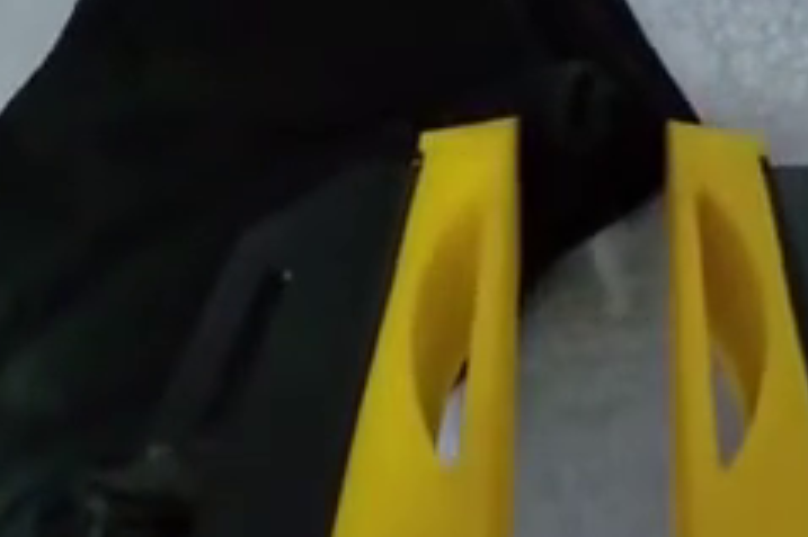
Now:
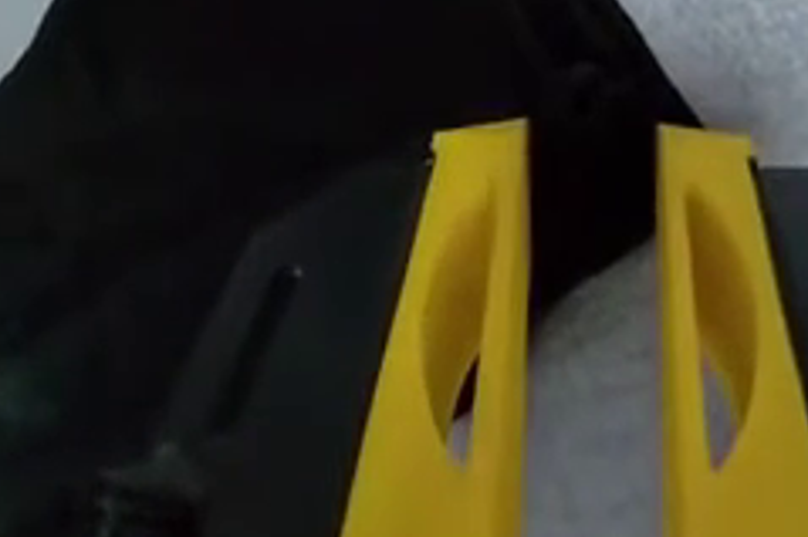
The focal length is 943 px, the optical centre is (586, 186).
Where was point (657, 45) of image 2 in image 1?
[643, 15]
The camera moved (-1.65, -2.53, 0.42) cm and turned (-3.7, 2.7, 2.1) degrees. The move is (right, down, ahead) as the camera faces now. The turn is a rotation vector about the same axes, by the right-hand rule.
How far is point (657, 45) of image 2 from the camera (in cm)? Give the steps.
Match in image 1: (643, 15)
Lens distortion: small
Corrected for the turn = (643, 15) rotated by (3.7, -2.7, -2.1) degrees = (591, -50)
Shift in y = -50 - 45 = -95 px
Pixels from centre = -50 - 186 = -236 px
Depth = (focal length * move down - pixels from centre * move ahead) / shift = (943 * (-2.53) - (-236) * 0.42) / (-95) = (-2385.79 - (-99.12)) / (-95) = -2286.67 / (-95) = 24.1 cm
